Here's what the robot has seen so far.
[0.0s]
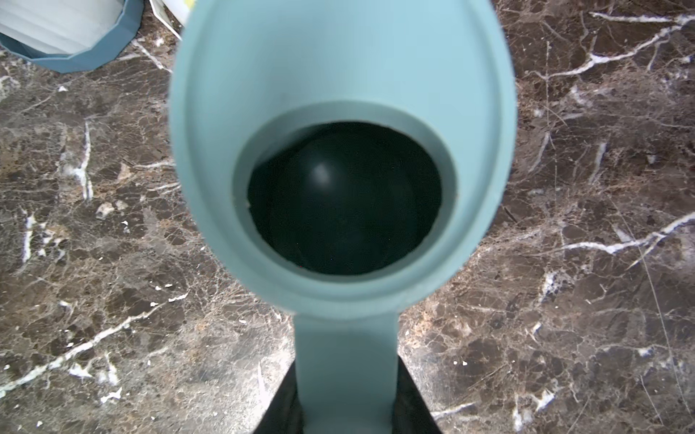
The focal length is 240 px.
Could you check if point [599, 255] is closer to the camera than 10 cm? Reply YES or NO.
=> NO.
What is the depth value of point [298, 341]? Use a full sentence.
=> Point [298, 341] lies at roughly 6.6 cm from the camera.
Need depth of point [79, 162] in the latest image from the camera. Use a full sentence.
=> Looking through the camera, point [79, 162] in the latest image is about 22.8 cm away.
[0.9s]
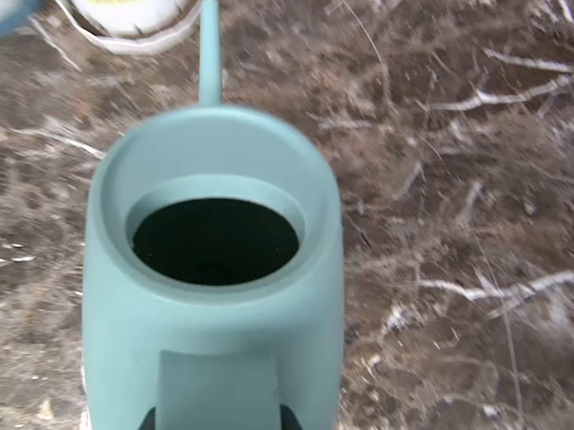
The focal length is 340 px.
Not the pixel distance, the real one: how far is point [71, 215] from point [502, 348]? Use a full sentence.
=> The distance of point [71, 215] from point [502, 348] is about 38.3 cm.
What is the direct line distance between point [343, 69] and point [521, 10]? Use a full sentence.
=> Measured point to point, point [343, 69] and point [521, 10] are 18.8 cm apart.
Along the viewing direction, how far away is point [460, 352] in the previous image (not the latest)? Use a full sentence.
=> Point [460, 352] in the previous image (not the latest) lies at roughly 21.1 cm from the camera.
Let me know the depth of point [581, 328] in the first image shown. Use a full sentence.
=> The camera sees point [581, 328] in the first image shown at a depth of 21.4 cm.
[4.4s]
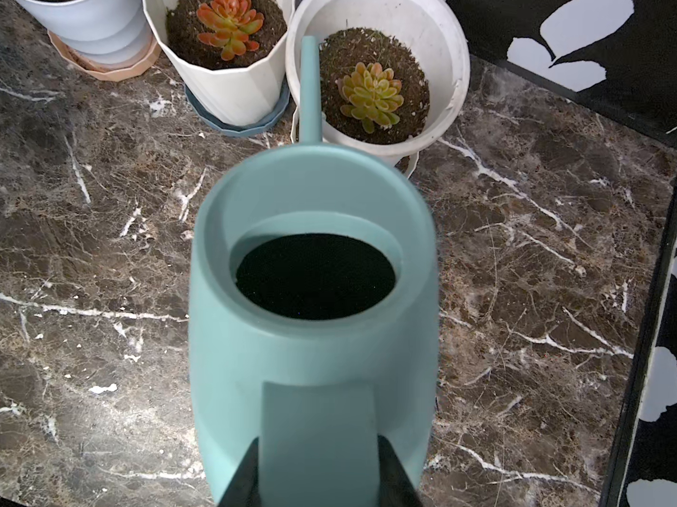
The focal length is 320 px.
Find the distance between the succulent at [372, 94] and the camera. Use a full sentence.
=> Judging by eye, the succulent at [372, 94] is 31.9 cm from the camera.
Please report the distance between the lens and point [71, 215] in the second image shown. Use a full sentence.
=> The distance between the lens and point [71, 215] in the second image shown is 27.4 cm.
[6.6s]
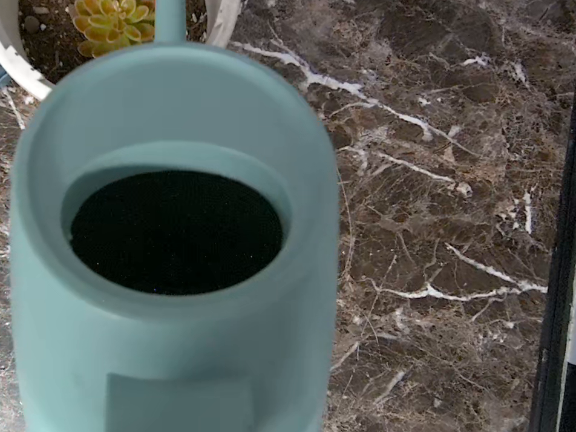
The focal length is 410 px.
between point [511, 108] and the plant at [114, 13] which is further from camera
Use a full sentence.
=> Of point [511, 108] and the plant at [114, 13], the one sitting further away is point [511, 108].
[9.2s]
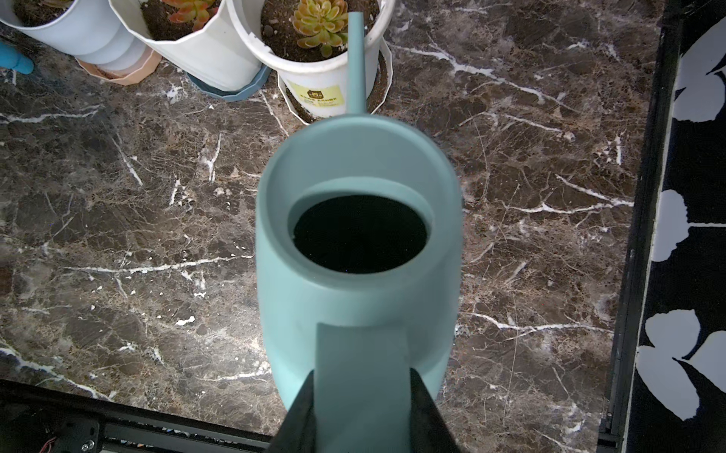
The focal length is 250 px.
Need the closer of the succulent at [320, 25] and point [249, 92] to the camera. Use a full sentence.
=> Looking at the succulent at [320, 25] and point [249, 92], the camera sits closer to the succulent at [320, 25].
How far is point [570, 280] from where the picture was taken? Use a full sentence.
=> In camera coordinates, point [570, 280] has a depth of 37.0 cm.
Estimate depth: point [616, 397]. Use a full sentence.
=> Measured from the camera, point [616, 397] is 37.8 cm away.
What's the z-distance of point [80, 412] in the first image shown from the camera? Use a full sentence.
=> The camera sees point [80, 412] in the first image shown at a depth of 20.6 cm.
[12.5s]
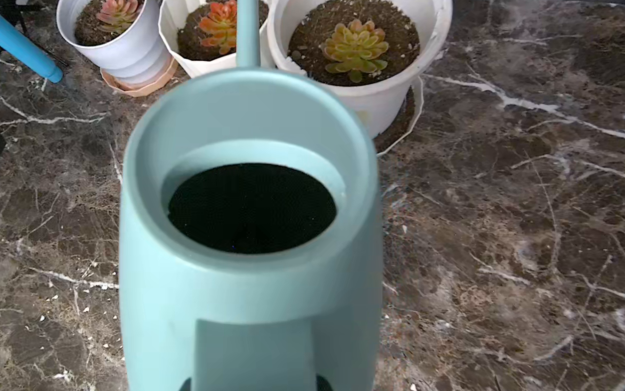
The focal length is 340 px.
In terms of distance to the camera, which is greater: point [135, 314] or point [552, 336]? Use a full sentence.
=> Of point [135, 314] and point [552, 336], the one farther from the camera is point [552, 336].
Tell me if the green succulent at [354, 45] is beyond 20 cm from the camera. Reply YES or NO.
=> YES.
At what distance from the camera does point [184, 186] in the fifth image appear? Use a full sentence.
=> The distance between the camera and point [184, 186] in the fifth image comes out to 39.3 cm.
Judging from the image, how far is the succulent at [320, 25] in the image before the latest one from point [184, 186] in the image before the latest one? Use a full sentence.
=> Point [184, 186] in the image before the latest one lies at a distance from the succulent at [320, 25] in the image before the latest one of about 29.6 cm.
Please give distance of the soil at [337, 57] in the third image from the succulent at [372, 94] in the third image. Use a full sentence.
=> From the soil at [337, 57] in the third image to the succulent at [372, 94] in the third image it is 6.1 cm.
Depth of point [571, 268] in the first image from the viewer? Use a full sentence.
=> Point [571, 268] in the first image has a depth from the camera of 21.9 cm.
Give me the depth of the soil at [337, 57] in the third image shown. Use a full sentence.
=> Relative to the camera, the soil at [337, 57] in the third image shown sits at a depth of 34.1 cm.
